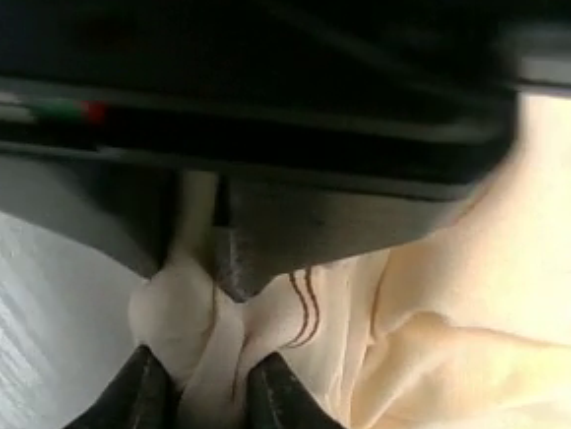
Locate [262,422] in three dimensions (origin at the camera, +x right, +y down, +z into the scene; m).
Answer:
(-0.003, 0.029, 0.106)

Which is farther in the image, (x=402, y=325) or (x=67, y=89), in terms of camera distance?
(x=402, y=325)

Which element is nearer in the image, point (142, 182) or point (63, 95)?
point (63, 95)

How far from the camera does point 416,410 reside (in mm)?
157

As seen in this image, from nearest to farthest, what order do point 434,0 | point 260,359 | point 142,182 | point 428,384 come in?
point 434,0 → point 142,182 → point 260,359 → point 428,384

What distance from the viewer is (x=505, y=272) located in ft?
0.510

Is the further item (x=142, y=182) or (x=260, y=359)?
(x=260, y=359)

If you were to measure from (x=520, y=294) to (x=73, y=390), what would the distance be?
91 millimetres

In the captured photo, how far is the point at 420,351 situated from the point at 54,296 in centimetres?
7.4

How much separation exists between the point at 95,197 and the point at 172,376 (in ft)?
0.177

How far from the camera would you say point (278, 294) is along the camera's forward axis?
13.4 centimetres

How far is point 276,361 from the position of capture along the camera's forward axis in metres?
0.134

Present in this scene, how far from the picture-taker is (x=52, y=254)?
152 millimetres

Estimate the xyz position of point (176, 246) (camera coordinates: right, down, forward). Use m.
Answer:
(-0.018, 0.005, 0.123)

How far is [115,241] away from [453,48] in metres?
0.067

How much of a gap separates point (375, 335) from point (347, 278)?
0.049 ft

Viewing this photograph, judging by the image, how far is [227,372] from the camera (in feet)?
0.419

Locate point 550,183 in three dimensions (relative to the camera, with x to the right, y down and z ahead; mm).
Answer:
(52, -6, 160)

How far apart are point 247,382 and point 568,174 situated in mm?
79

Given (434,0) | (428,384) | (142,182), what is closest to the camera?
(434,0)

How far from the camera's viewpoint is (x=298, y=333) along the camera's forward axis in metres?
0.141

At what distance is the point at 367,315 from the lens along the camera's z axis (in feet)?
0.499

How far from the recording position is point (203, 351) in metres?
0.126
